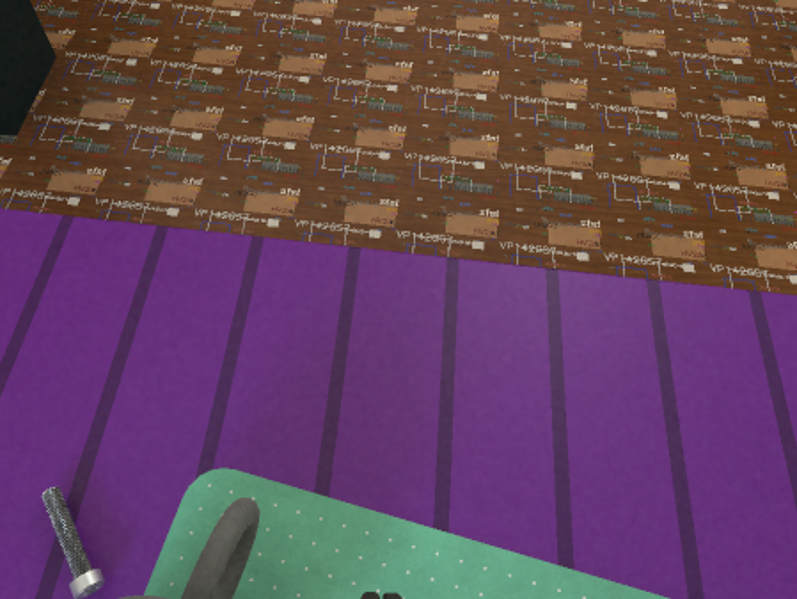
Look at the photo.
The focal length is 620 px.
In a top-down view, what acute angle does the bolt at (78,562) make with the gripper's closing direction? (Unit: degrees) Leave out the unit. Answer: 57
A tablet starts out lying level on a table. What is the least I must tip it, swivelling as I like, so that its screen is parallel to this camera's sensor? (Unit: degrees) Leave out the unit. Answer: 29
